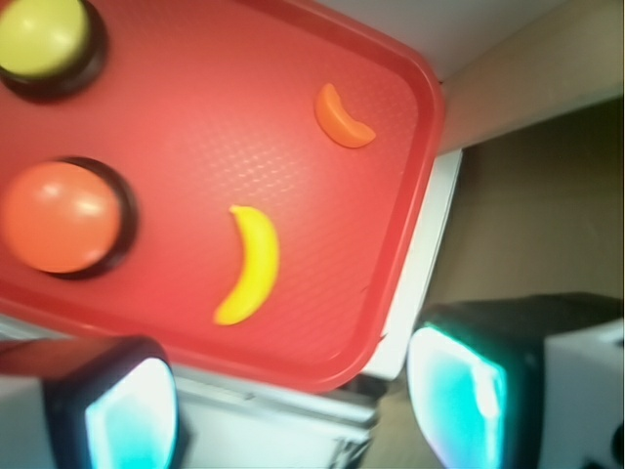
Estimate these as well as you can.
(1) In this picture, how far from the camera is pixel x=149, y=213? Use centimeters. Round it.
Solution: roughly 24cm
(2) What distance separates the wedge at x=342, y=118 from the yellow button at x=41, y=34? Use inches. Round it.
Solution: roughly 9in
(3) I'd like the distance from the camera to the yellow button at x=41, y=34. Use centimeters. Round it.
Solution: roughly 19cm
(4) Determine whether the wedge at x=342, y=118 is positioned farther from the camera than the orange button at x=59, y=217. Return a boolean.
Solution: true
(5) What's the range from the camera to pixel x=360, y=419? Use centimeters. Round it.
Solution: roughly 29cm
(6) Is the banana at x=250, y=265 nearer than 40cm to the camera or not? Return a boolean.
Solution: true
